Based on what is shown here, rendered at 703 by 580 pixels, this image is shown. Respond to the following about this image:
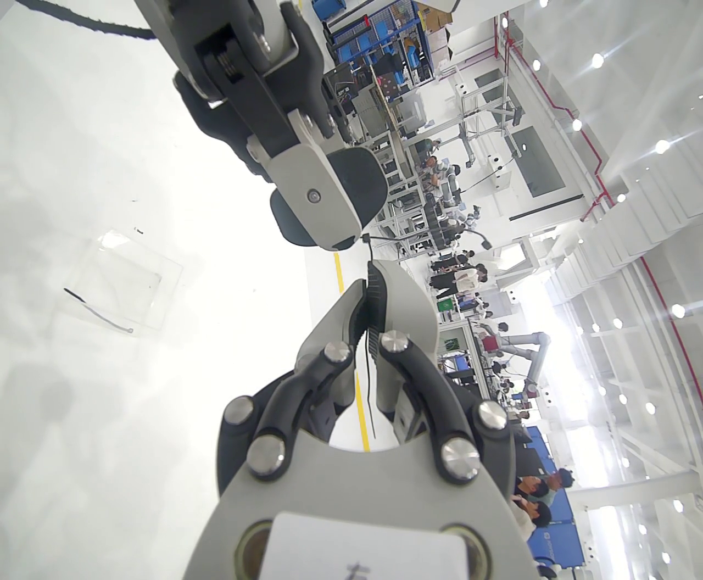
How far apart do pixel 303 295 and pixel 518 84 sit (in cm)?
863.0

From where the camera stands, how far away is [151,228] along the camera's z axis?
1.181ft

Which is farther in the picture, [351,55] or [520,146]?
[520,146]

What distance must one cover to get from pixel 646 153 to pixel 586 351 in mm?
4627

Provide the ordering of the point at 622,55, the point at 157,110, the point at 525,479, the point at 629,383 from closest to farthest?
the point at 157,110 < the point at 525,479 < the point at 622,55 < the point at 629,383

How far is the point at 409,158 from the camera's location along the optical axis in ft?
13.606

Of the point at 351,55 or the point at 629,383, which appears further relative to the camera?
the point at 629,383

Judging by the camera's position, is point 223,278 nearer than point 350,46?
Yes

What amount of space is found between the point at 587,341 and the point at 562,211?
10.776ft

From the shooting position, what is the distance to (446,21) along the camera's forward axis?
3895 mm

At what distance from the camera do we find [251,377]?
1.479ft

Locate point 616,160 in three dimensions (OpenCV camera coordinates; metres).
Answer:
(4.537, -2.113, 4.406)

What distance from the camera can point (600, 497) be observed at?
16.013 ft

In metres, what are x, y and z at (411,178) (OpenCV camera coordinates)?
(0.806, -1.555, 4.049)

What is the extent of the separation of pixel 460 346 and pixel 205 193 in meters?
3.013

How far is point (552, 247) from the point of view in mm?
7029

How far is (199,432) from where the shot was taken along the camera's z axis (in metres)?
0.342

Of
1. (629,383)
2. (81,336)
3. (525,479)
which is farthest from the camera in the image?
(629,383)

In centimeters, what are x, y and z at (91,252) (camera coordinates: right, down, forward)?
(-31.7, -3.2, 28.3)

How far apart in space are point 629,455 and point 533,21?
947.5 cm

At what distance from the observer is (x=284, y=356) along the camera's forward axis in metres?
0.543

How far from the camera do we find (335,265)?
253.3 cm

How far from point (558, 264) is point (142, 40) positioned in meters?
8.801
